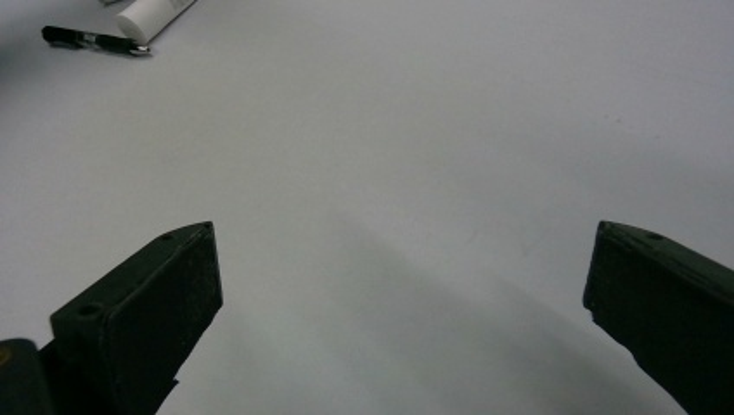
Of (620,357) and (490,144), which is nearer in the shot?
(620,357)

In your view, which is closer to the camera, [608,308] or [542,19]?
[608,308]

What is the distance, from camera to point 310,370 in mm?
125

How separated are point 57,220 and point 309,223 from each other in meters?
0.141

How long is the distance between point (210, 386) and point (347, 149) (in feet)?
0.366

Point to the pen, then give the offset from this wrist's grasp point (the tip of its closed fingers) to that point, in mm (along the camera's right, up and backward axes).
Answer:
[90, 40], offset (-224, 137, -180)

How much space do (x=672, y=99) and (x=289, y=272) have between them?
6.79 inches

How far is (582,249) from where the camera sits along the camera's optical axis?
0.128m

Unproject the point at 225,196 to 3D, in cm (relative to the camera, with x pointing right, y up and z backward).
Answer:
(-6.7, 0.5, -17.9)

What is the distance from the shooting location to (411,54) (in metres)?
0.210

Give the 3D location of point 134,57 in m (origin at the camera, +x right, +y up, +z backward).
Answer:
(-0.174, 0.112, -0.281)

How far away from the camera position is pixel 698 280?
0.207ft

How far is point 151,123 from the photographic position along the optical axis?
0.743ft

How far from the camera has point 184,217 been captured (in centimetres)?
17.7

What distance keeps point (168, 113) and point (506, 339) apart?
222 millimetres

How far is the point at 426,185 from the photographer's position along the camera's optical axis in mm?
157

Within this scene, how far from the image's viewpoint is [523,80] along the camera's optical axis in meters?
0.180
